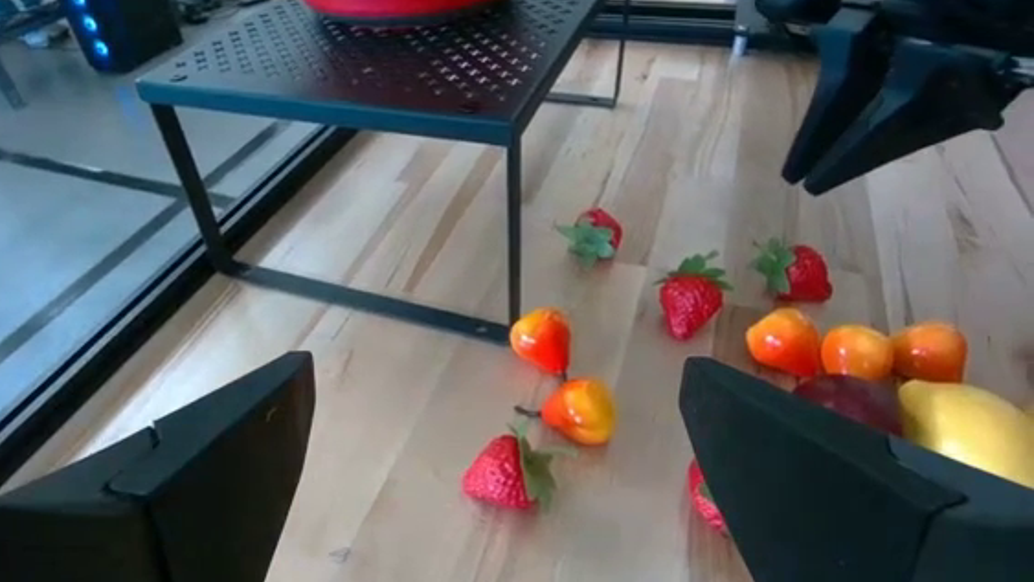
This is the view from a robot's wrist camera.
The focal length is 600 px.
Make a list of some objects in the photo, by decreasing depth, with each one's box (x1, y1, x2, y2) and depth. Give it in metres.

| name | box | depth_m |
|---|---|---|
| red strawberry | [556, 207, 623, 264] | 0.370 |
| red strawberry | [751, 239, 832, 301] | 0.335 |
| red strawberry | [659, 252, 731, 340] | 0.324 |
| red strawberry | [461, 428, 555, 510] | 0.253 |
| yellow fruit | [898, 380, 1034, 488] | 0.241 |

